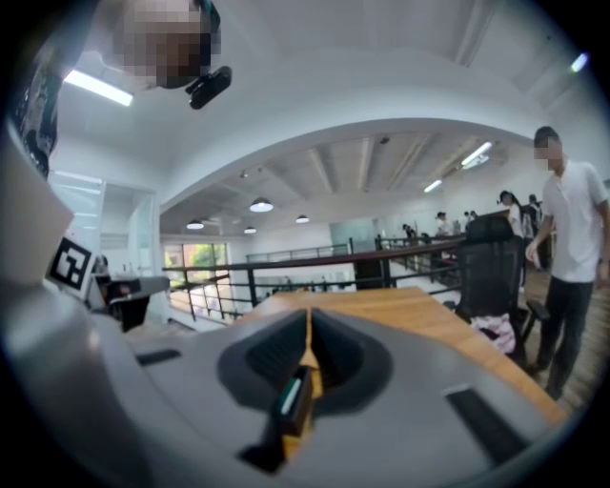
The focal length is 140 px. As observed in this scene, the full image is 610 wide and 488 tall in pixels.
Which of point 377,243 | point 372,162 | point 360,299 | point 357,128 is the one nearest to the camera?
point 360,299

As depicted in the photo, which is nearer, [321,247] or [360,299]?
[360,299]

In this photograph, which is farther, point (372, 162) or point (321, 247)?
point (321, 247)

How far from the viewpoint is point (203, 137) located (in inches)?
66.38

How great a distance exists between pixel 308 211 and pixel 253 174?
3122 mm

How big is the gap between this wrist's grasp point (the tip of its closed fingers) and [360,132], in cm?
159.1

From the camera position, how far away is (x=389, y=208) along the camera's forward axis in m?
5.745

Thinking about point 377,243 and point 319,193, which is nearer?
point 377,243

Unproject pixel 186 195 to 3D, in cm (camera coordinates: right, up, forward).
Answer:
(-199.2, 71.0, 184.3)

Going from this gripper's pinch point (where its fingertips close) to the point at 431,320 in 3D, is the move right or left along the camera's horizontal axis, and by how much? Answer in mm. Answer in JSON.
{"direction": "right", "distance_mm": 480}

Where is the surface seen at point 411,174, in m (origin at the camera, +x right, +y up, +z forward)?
(3.857, 2.466, 4.506)

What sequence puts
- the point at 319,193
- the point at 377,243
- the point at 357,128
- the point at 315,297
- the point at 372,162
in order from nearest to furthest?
the point at 315,297 < the point at 357,128 < the point at 372,162 < the point at 377,243 < the point at 319,193

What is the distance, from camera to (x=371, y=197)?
19.689 ft

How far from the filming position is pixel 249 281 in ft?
4.414

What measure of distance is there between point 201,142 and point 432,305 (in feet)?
10.363

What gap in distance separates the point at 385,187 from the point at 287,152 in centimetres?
588.2

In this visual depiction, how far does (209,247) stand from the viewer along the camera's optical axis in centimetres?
592.4

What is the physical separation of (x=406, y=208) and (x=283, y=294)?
258.56 inches

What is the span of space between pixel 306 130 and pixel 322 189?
5.043 m

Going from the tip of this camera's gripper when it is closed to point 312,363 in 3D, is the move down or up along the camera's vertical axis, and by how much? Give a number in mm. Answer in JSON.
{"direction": "down", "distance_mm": 311}

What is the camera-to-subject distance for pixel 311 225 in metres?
6.570

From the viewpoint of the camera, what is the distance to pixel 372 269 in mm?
4565

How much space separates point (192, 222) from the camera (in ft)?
12.915

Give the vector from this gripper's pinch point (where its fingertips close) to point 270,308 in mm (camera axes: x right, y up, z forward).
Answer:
(-221, -344, 660)

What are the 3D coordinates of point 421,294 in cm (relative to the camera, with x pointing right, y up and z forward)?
(62.8, -30.5, 65.5)

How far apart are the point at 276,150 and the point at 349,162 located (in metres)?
3.657

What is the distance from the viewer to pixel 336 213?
633.2cm
